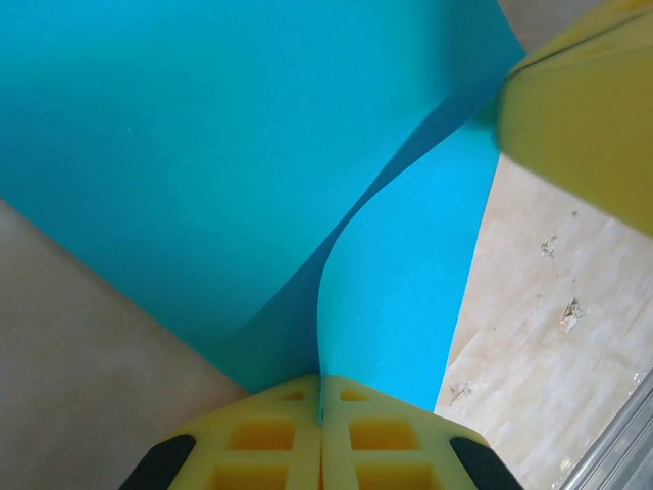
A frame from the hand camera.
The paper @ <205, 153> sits 7 centimetres from the camera.
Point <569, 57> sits 6 centimetres from the camera.
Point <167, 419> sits 8 centimetres from the camera.
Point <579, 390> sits 18 centimetres from the camera.
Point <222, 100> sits 7 centimetres from the camera.
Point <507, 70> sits 10 centimetres from the camera.
